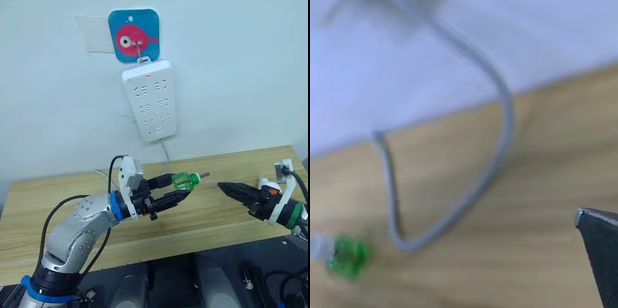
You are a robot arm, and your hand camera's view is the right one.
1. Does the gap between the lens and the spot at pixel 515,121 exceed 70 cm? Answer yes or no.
no
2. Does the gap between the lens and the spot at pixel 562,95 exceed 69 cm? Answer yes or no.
no
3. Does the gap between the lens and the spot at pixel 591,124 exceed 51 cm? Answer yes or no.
no
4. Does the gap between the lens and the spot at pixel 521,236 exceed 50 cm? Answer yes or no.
no
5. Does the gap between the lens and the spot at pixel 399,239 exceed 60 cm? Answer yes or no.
no
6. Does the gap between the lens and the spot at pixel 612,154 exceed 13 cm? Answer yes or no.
yes
